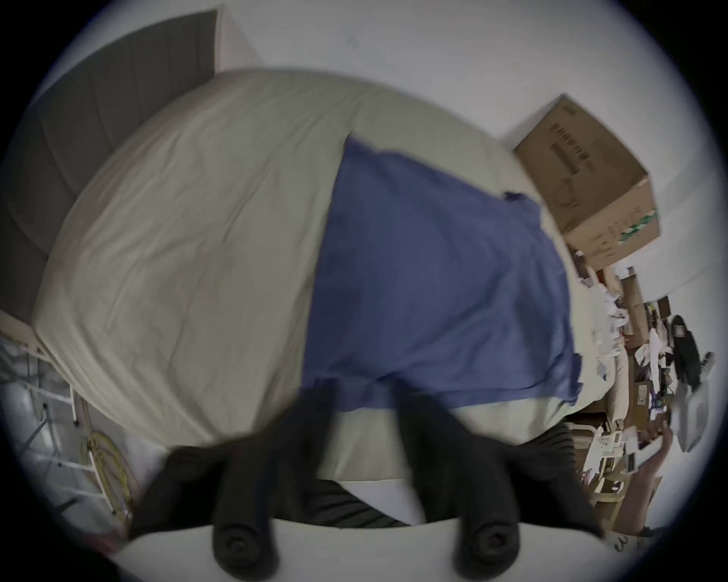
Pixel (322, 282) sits 24 centimetres from the camera.
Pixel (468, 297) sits 30 centimetres from the camera.
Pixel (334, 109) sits 40 centimetres from the camera.
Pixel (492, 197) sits 43 centimetres from the camera.
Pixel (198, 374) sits 17 centimetres from the camera.
